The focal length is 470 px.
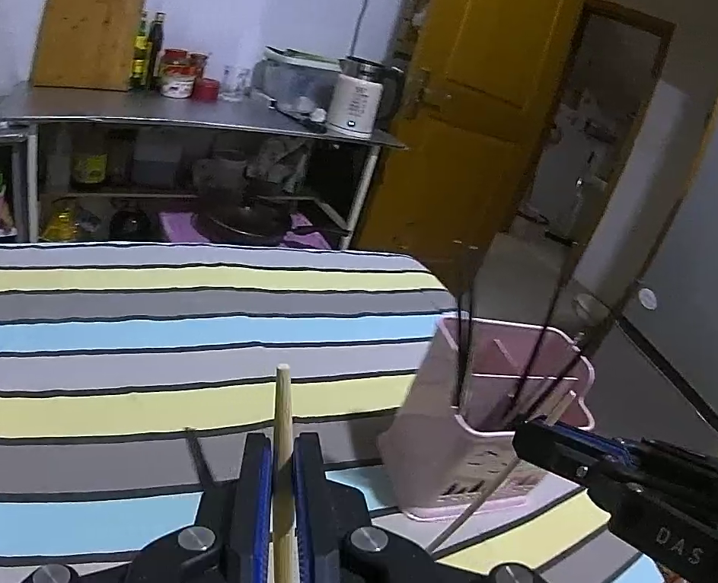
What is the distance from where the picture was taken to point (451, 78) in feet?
5.057

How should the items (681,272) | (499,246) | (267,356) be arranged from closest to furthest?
1. (267,356)
2. (681,272)
3. (499,246)

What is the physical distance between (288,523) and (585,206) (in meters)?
4.266

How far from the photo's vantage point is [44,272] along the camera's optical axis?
0.451 m

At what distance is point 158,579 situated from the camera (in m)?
0.059

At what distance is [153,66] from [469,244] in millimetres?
1561

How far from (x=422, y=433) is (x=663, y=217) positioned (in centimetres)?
288.0

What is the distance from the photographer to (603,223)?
2.854 m

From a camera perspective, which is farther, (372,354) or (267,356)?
(372,354)

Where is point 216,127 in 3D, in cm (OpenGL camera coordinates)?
(-35.4, 43.0, -112.0)

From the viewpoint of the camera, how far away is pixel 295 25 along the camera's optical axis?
1498 millimetres

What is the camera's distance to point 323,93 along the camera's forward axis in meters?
1.446

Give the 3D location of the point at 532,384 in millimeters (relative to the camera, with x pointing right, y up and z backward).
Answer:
(145, -74, -363)

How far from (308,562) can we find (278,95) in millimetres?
1580

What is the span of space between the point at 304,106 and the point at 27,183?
2.914ft

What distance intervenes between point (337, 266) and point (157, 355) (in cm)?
32.1

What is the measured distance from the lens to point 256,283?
569 millimetres

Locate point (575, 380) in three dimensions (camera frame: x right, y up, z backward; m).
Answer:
(0.196, -0.075, -0.384)

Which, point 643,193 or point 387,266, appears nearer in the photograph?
point 387,266

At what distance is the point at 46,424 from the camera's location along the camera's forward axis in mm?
302

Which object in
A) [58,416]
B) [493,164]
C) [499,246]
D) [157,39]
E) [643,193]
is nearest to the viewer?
[58,416]

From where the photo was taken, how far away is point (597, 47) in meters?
2.970

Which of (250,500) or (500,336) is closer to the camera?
(250,500)
